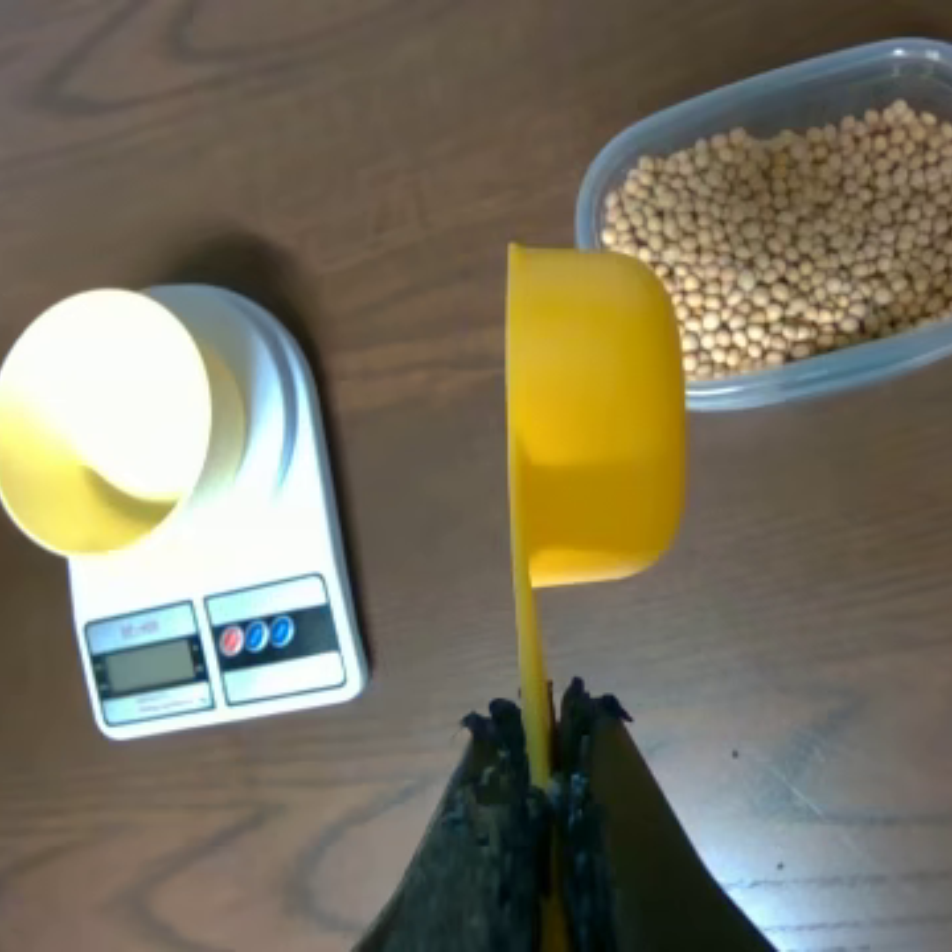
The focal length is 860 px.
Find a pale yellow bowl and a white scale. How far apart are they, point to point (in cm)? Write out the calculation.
Pale yellow bowl: at (117, 397), depth ≈ 41.8 cm
White scale: at (218, 630), depth ≈ 42.2 cm
Difference in the image plane ≈ 12.4 cm
Depth difference = 42.2 − 41.8 = 0.4 cm
Straight-line distance = √(difference in the image plane² + depth difference²) = √(12.4² + 0.4²) = 12.4 cm
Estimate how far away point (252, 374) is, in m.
0.408
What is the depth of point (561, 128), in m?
0.420
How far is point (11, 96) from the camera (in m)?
0.518
